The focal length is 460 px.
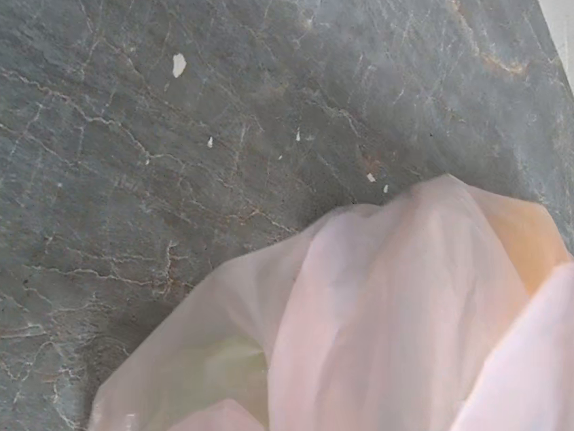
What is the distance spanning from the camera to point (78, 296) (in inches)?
6.80

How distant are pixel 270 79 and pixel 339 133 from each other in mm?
51

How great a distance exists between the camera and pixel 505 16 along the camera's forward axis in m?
0.392

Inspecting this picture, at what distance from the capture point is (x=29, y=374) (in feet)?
0.525

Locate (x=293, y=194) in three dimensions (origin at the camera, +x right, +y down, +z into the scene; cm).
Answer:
(0.3, -0.9, 24.2)

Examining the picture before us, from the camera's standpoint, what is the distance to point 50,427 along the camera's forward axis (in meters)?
0.162

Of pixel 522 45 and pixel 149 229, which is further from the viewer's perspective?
pixel 522 45

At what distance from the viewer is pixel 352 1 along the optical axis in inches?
11.04

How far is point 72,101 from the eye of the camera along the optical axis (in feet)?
0.585

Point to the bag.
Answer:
(380,404)

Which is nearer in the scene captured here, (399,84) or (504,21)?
(399,84)

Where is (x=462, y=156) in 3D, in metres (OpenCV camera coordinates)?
(0.127, -0.039, 0.343)

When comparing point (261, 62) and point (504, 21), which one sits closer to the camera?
point (261, 62)

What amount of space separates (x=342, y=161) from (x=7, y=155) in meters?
0.168

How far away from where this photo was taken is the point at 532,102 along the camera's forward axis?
1.357 ft

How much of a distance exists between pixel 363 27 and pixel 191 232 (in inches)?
6.42

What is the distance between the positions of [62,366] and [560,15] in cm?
49.7

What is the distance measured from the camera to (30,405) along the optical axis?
15.9cm
